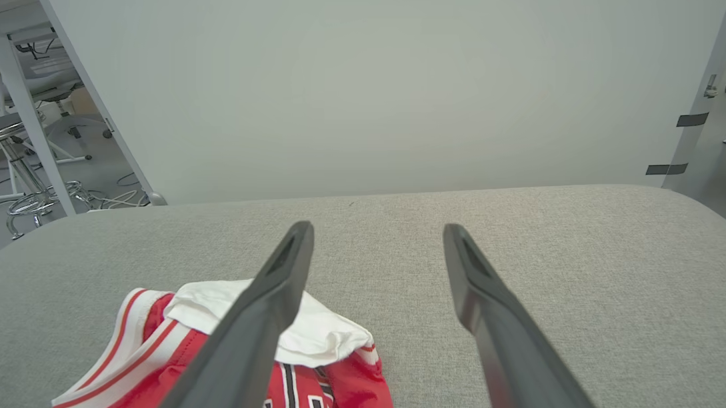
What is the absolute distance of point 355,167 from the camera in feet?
2.357

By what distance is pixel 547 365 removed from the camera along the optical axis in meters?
0.063

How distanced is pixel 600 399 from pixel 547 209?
24.0cm

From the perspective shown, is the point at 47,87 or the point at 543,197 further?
the point at 47,87

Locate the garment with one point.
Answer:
[179, 367]

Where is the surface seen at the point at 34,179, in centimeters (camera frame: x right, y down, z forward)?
(-137.4, -10.2, 133.2)

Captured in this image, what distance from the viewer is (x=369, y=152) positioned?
2.268ft

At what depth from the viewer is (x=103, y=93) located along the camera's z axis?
0.750m

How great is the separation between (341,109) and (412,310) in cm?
46.0

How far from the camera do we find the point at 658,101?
522 mm

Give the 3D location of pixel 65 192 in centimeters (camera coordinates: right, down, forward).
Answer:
(-107.3, -4.2, 116.1)

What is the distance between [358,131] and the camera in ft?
2.196

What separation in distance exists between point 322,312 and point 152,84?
28.04 inches

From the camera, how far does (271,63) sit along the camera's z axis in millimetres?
624

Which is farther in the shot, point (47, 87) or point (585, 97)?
point (47, 87)

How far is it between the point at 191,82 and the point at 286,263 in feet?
2.418

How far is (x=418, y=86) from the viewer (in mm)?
592

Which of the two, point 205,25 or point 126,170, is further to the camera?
point 126,170
